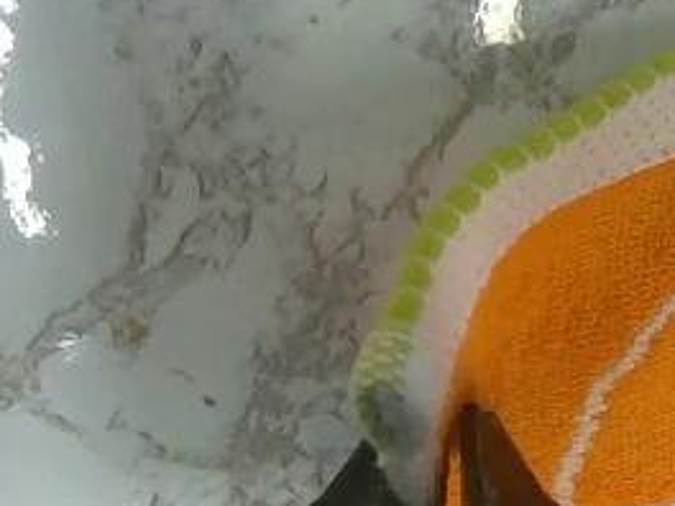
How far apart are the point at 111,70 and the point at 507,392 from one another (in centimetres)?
7.0

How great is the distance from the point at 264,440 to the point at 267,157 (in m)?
0.044

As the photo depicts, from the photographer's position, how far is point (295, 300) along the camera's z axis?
13.7cm

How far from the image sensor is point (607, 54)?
4.98 inches

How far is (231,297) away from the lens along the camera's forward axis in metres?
0.135

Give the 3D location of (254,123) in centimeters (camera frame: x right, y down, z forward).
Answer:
(-1.0, -1.5, 12.5)

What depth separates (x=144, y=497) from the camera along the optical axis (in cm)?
14.9

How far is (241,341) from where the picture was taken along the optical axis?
0.139 metres

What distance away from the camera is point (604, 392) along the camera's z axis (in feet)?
0.490

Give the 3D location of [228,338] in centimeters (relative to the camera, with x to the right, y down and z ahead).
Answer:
(-1.4, 1.2, 13.8)

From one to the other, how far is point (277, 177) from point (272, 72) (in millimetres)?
13

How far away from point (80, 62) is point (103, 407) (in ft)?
0.158

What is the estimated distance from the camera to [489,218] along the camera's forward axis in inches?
5.01

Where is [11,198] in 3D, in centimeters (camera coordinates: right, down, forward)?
(-3.8, -0.6, 12.5)

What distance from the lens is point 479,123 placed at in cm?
12.9

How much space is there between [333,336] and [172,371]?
0.074 ft

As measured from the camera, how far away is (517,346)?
142 mm

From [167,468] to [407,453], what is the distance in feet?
0.133
